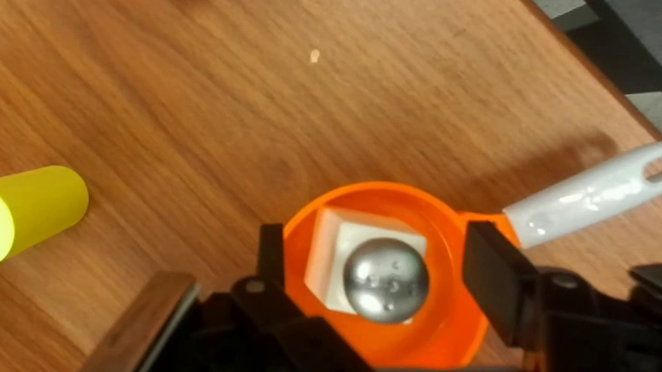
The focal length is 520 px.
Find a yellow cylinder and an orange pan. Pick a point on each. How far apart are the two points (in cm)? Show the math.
Yellow cylinder: at (1, 214), depth ≈ 18.8 cm
Orange pan: at (435, 342), depth ≈ 22.6 cm
Gap in the image plane ≈ 17.6 cm
Depth gap = 22.6 − 18.8 = 3.8 cm
Total distance = √(gap in the image plane² + depth gap²) = √(17.6² + 3.8²) = 18.0 cm
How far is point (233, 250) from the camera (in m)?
0.240
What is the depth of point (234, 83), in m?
0.228
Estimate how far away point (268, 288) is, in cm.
12.1
